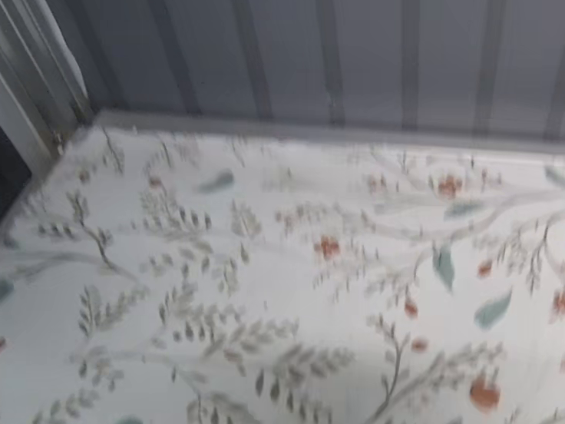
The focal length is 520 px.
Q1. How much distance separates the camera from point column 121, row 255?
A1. approx. 0.343 m

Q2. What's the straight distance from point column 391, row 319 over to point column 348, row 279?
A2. approx. 0.037 m

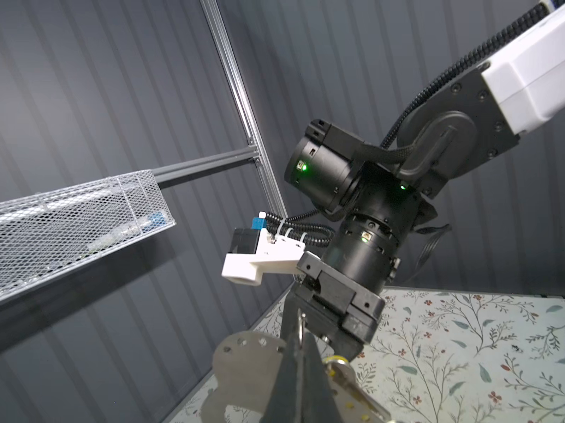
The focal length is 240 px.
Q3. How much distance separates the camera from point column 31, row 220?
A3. approx. 0.366 m

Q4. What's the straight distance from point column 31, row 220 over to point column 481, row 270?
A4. approx. 0.851 m

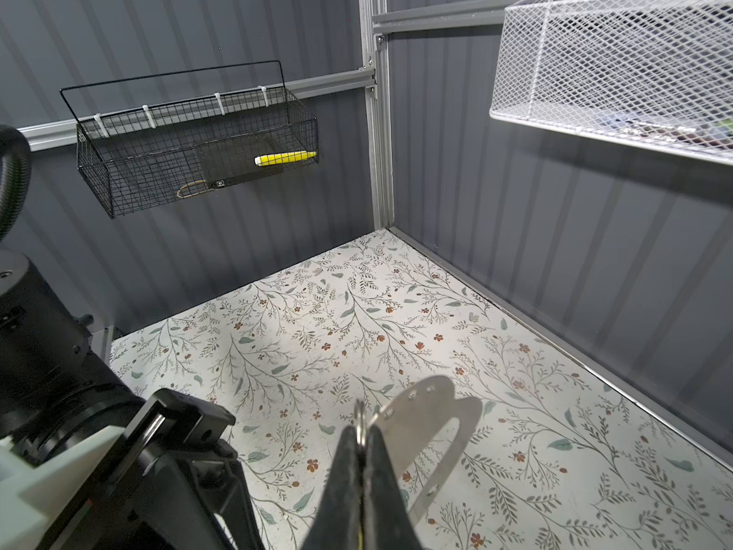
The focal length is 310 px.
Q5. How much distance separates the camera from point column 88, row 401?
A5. approx. 0.173 m

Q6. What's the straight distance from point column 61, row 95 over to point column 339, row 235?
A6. approx. 0.616 m

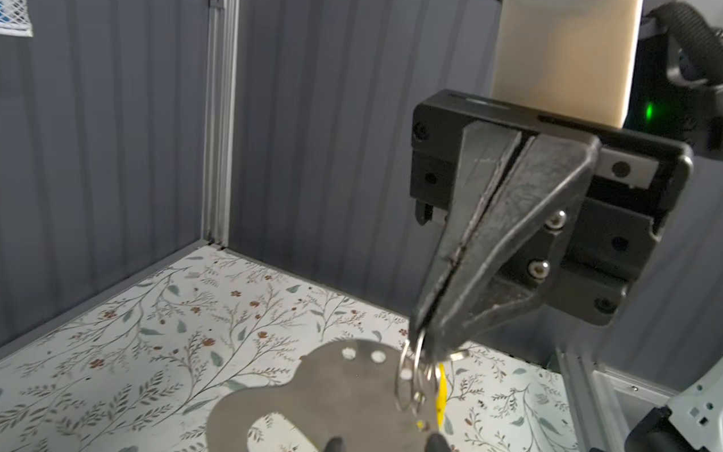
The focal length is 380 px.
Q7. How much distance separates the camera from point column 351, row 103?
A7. approx. 0.681 m

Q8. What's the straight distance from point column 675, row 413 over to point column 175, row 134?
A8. approx. 0.786 m

